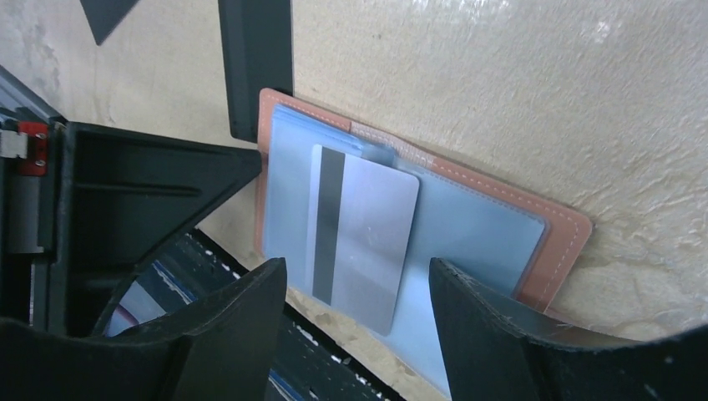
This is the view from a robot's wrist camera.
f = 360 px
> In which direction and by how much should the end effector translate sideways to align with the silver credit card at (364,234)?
Right by 4 mm.
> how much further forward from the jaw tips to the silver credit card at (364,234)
Around 24 mm.
